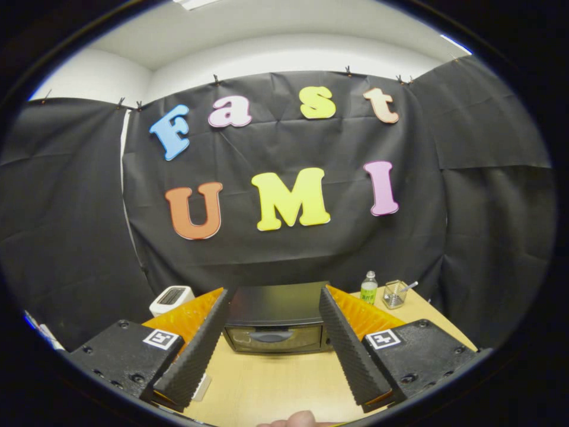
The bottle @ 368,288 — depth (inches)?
I'd say 22.4 in.

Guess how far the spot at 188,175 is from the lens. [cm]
The depth is 84.6 cm.

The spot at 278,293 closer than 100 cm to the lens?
Yes

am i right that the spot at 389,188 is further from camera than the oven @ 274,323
Yes

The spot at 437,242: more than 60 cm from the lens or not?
Yes

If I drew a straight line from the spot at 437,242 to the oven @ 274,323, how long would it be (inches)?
Roughly 40.7 in.

